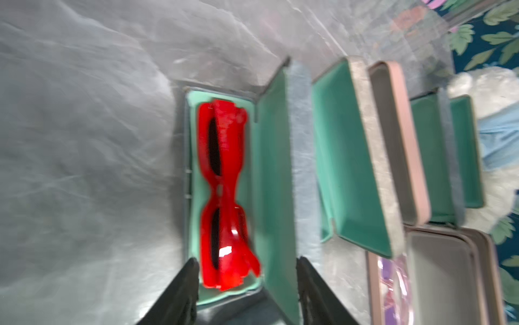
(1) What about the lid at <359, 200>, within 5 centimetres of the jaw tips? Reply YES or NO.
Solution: NO
